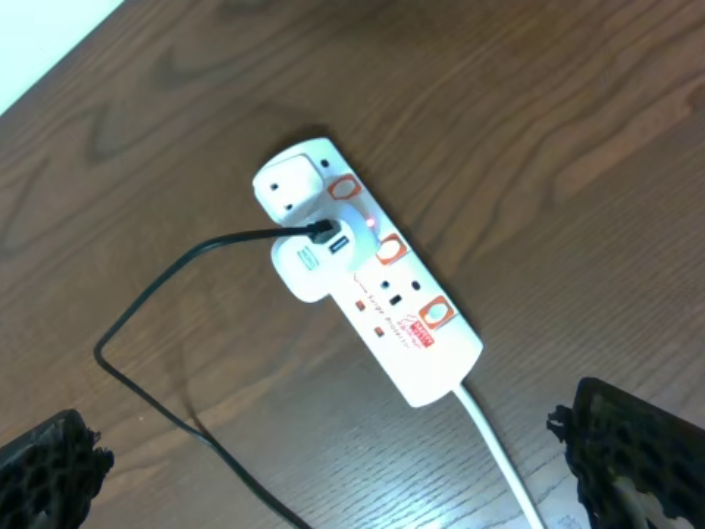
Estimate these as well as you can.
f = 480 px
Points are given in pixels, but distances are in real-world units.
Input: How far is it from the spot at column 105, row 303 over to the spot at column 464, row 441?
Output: 31.1 cm.
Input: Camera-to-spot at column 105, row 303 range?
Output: 39.3 cm.
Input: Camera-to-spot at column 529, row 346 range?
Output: 34.5 cm.
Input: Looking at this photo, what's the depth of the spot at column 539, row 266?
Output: 34.5 cm.
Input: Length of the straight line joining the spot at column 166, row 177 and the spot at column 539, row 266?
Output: 29.7 cm.
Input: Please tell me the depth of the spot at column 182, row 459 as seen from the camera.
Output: 38.2 cm.
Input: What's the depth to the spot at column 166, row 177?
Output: 38.5 cm.
